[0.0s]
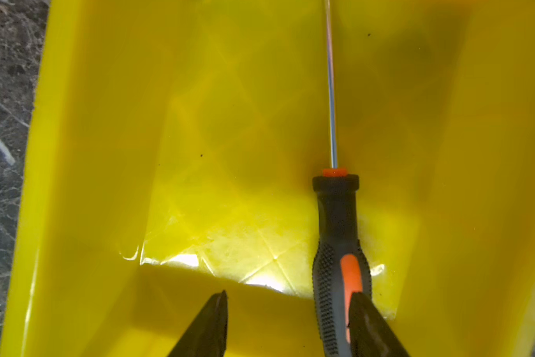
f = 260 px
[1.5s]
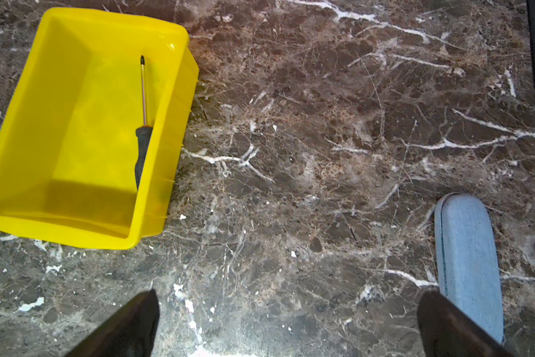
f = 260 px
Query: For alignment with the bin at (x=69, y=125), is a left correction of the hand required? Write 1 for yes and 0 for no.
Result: 1
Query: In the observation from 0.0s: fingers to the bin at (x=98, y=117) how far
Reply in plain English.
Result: Looks like 90 millimeters.
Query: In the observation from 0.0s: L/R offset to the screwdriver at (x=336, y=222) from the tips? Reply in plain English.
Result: That's 26 millimeters right.
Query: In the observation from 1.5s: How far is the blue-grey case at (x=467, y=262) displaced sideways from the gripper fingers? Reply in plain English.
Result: Best guess: 205 millimeters right.
